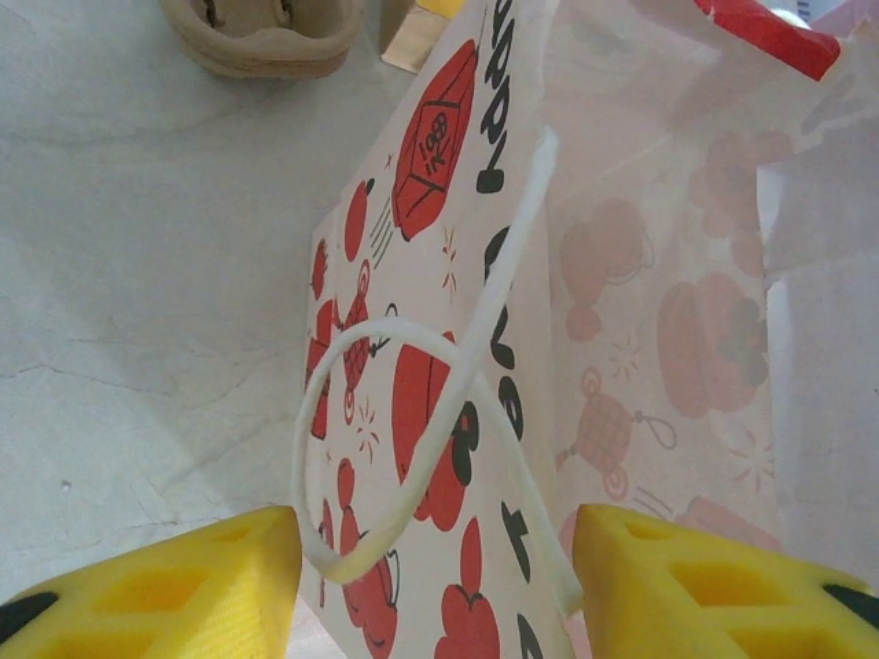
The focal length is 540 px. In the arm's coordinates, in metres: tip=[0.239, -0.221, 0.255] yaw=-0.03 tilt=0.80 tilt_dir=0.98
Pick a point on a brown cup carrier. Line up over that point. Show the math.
Brown cup carrier: at (322, 26)
Going straight down, the gripper lands at: (229, 471)
Error right in the image ≈ 0.026 m
Error up in the image ≈ 0.251 m
Image right, in the arm's axes = (cos(yaw), sin(yaw)) = (cos(-0.03), sin(-0.03)) = (1.000, -0.030)
Image up, in the arm's axes = (-sin(yaw), cos(yaw)) = (0.030, 1.000)
Move = error right · image right + error up · image up = 0.026 · (1.000, -0.030) + 0.251 · (0.030, 1.000) = (0.034, 0.250) m
Target = tip + move = (0.239, -0.221) + (0.034, 0.250) = (0.273, 0.029) m
Distance to move = √(0.034² + 0.250²) = 0.252 m
Lined up before the move (within 0.02 m)? 0.252 ≥ 0.02, so no
